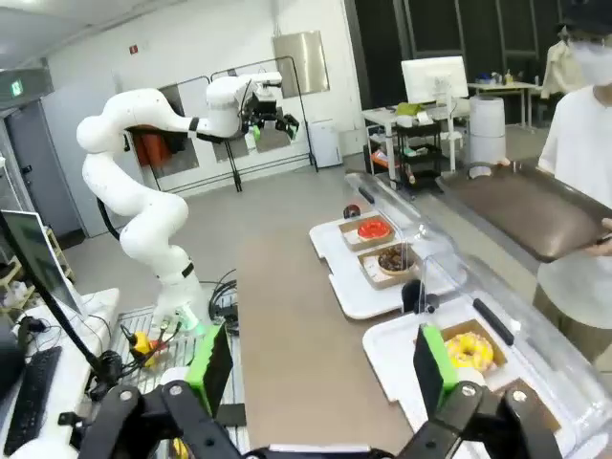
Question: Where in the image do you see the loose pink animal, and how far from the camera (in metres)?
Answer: I don't see the loose pink animal anywhere in the frame.

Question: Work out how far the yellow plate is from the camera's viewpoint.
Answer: This photo doesn't show any yellow plate.

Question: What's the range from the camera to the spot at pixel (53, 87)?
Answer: 3.06 m

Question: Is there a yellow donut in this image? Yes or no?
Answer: Yes

